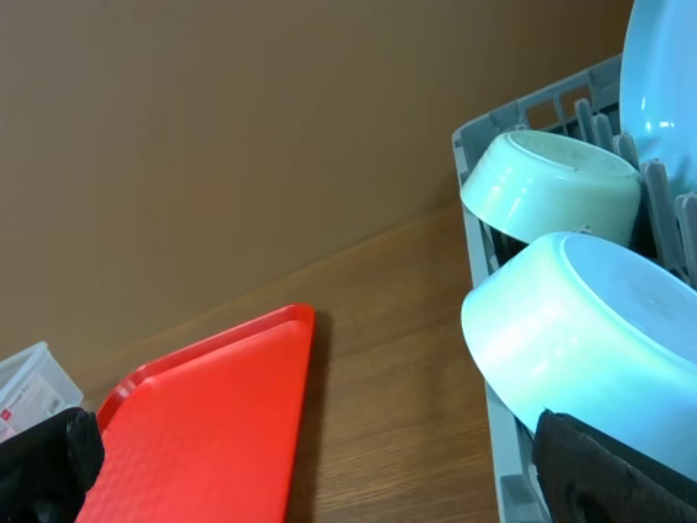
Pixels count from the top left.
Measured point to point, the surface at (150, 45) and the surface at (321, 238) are 31 cm apart.
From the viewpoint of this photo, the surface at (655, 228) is 31 cm away.
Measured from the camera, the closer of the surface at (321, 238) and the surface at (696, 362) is the surface at (696, 362).
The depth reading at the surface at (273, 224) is 62 cm.
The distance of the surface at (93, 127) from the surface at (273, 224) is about 25 cm.
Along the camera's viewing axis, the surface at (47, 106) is 55 cm out.
